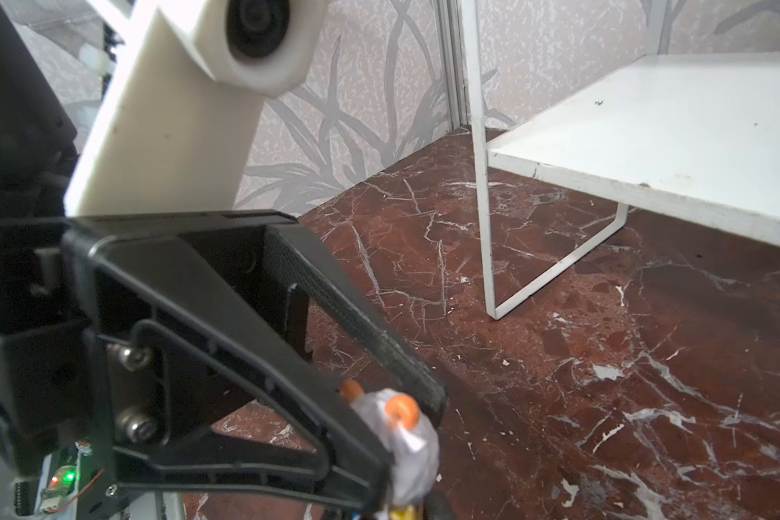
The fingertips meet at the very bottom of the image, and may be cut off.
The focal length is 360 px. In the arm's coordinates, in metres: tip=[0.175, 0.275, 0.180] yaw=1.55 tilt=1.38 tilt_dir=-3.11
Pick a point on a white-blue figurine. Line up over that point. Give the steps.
White-blue figurine: pixel (401, 443)
Where the gripper would land: (378, 505)
Gap right in the image: about 0.012 m
Gap up in the image: about 0.002 m
Image right, in the arm's axes = (cos(yaw), sin(yaw)) = (cos(1.55), sin(1.55)) = (0.021, 1.000)
Image up, in the arm's axes = (-sin(yaw), cos(yaw)) = (-1.000, 0.021)
Move = gap right * image right + gap up * image up = 0.012 * (0.021, 1.000) + 0.002 * (-1.000, 0.021) = (-0.002, 0.012) m
Target = tip + move = (0.175, 0.275) + (-0.002, 0.012) = (0.173, 0.287) m
Distance to move = sqrt((-0.002)^2 + 0.012^2) = 0.012 m
Already lined up (within 0.02 m)? 0.012 < 0.02, so yes
